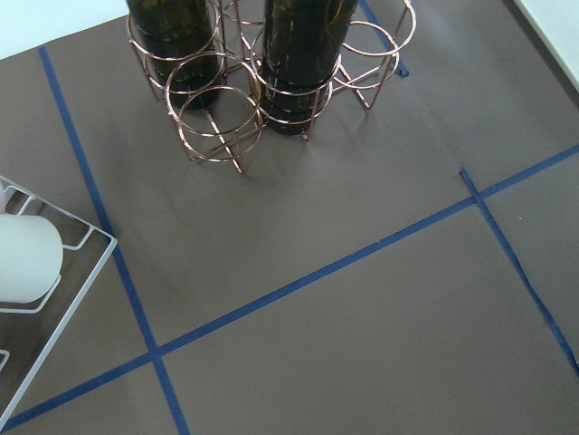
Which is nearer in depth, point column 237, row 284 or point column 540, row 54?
point column 237, row 284
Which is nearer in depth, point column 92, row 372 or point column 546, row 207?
point column 92, row 372
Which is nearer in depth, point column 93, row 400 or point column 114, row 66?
point column 93, row 400
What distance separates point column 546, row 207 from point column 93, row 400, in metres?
about 0.544 metres
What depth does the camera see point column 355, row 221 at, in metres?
about 0.483 metres
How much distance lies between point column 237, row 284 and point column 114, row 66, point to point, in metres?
about 0.307 metres
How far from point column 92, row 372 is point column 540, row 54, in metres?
about 0.661 metres
